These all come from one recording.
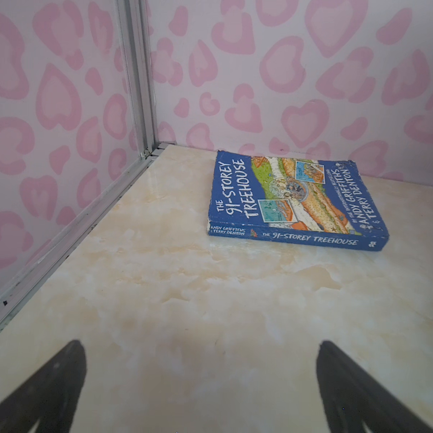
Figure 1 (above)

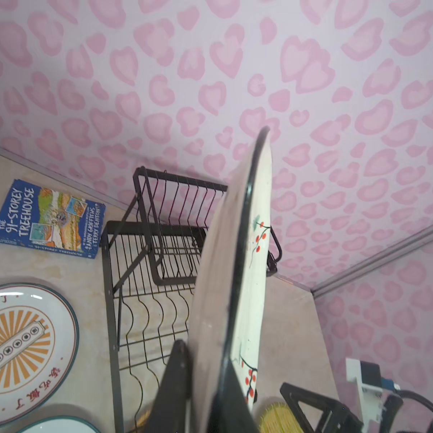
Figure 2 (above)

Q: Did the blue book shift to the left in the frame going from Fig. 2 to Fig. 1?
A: No.
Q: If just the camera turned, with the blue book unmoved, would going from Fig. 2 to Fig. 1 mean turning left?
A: Yes.
